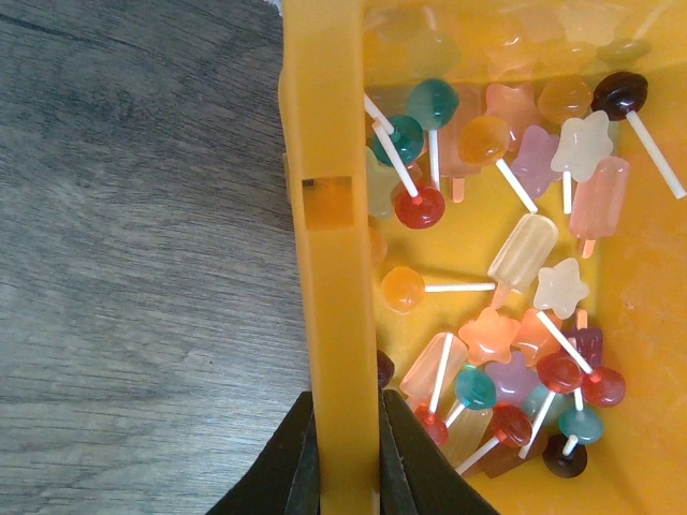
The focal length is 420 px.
In this image, the depth of pixel [93, 102] is roughly 0.120 metres.
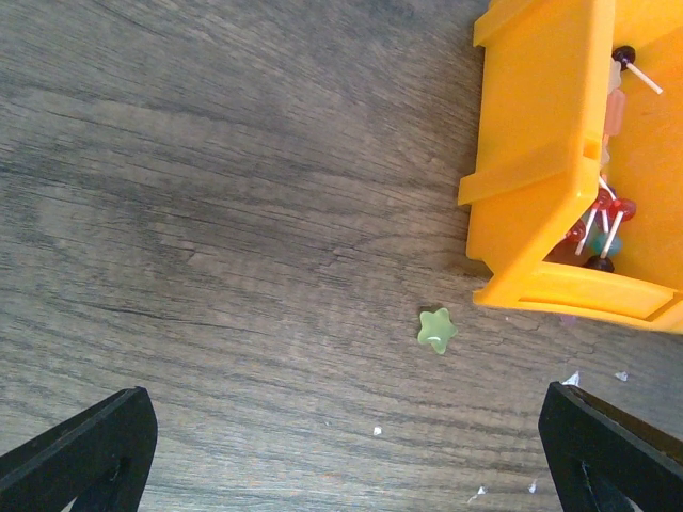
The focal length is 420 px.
In this image, the depth of pixel [255, 355] is roughly 0.175 metres.
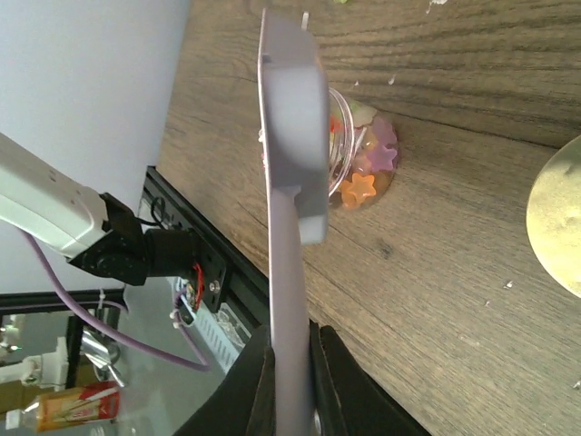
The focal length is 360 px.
In this image, the depth of pixel [486, 371] is roughly 0.190 metres.
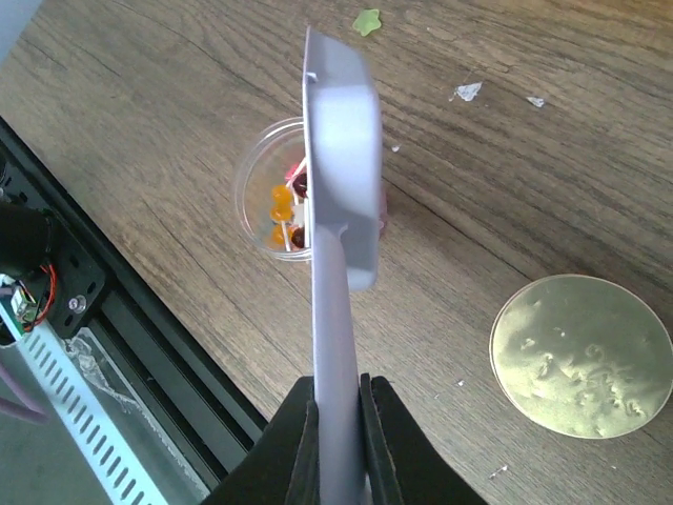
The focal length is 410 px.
In this image, the depth of pixel [230, 276] is roughly 0.309 metres.
